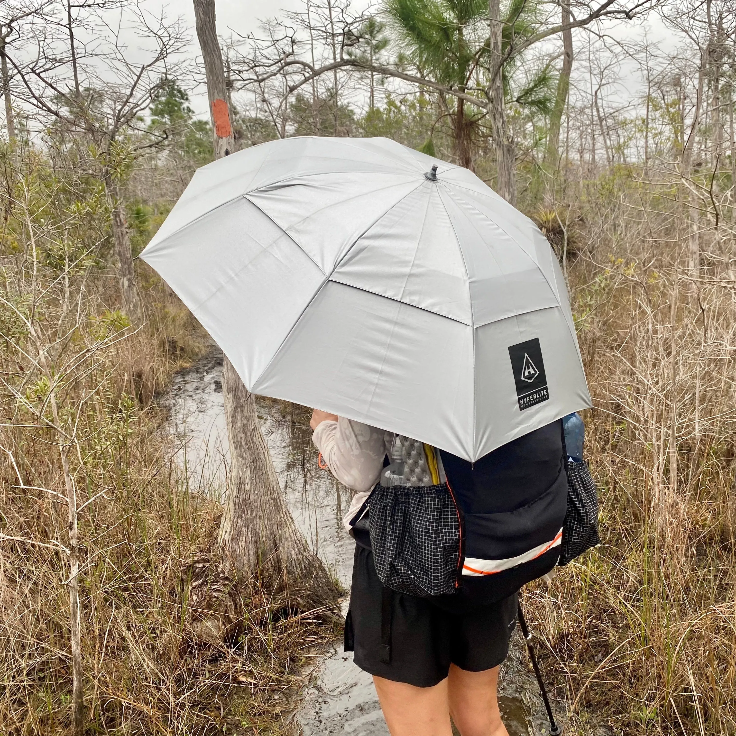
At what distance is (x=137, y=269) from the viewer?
24.9ft

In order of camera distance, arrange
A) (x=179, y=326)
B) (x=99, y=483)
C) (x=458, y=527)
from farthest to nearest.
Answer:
1. (x=179, y=326)
2. (x=99, y=483)
3. (x=458, y=527)

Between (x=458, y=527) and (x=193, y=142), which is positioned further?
(x=193, y=142)

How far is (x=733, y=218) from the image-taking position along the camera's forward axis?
330 centimetres

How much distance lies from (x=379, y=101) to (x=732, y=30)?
630cm

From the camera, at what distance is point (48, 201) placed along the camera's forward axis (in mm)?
2639

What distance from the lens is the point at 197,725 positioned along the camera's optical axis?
2068 mm

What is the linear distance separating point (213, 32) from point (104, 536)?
2.24m

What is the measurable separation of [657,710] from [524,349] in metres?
1.67

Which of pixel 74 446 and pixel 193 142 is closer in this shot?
pixel 74 446

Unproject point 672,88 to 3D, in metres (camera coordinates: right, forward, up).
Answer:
(2.62, 4.91, 2.40)

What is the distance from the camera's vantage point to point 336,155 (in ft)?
4.89

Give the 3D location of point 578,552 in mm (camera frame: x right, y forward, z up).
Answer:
(496, 1346, -435)

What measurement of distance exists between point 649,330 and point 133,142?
345 cm

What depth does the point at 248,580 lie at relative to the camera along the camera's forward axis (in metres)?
2.60

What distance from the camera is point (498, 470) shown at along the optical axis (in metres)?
1.13

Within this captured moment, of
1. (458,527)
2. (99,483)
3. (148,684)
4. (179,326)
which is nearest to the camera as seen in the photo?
(458,527)

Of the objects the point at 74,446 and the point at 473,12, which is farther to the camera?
the point at 473,12

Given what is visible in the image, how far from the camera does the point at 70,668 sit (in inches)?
82.7

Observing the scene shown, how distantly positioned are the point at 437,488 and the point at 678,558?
1706 mm

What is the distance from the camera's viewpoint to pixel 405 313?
1.16 metres

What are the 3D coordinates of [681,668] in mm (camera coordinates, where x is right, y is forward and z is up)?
(1101, 2004, -1057)

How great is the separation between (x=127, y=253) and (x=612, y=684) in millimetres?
6152
